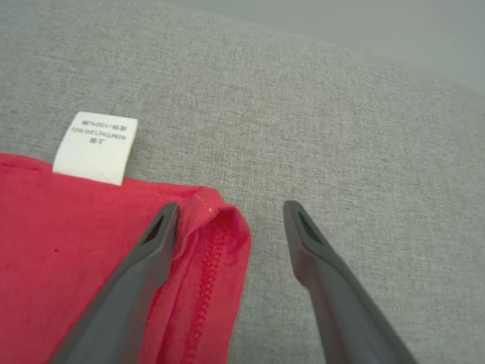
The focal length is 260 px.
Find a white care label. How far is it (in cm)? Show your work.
Position in the image: (96, 145)
Edges: (62, 139), (129, 152)
Apparent span = sqrt((129 - 62)^2 + (152 - 139)^2) = 68 px
True span: about 2.8 cm
Distance from the camera = focal length * true span / apparent span = 260 * 2.8 / 68 = 10.7 cm
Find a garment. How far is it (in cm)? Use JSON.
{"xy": [11, 235], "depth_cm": 9.4}
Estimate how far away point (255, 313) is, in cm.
10.4
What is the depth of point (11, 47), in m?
0.137
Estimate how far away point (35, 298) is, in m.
0.088
